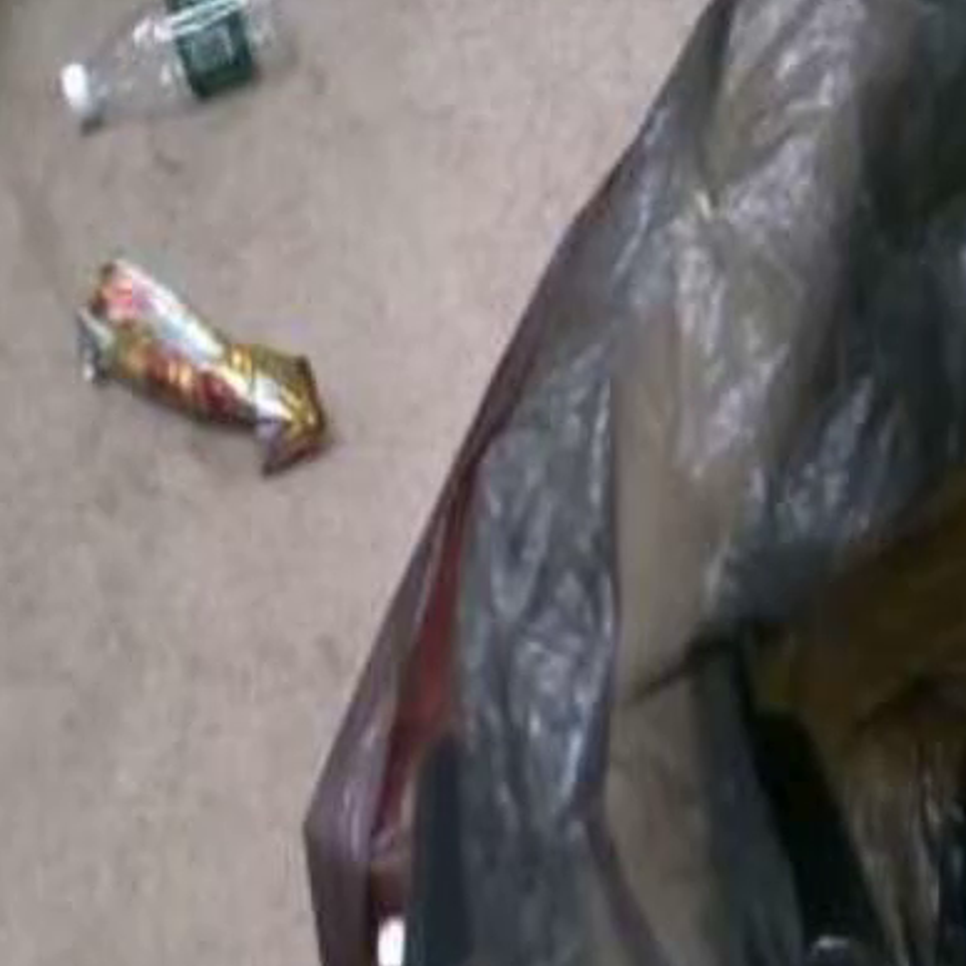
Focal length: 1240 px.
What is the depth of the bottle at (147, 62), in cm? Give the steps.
Real span ≈ 18.7 cm
Edge pixels: (63, 97), (277, 9)
Apparent span = √((277 - 63)² + (97 - 9)²) = 231 px
Distance from the camera = focal length · real span / apparent span = 1240 · 18.7 / 231 = 100.4 cm
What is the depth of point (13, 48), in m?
1.099
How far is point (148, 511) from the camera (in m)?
0.758
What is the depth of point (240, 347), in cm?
77.5
